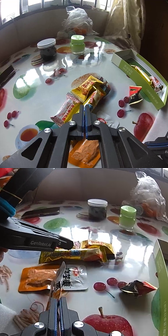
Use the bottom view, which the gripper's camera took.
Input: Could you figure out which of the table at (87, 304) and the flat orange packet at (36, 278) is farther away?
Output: flat orange packet
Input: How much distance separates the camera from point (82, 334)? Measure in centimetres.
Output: 6.5
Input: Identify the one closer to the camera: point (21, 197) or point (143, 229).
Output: point (21, 197)
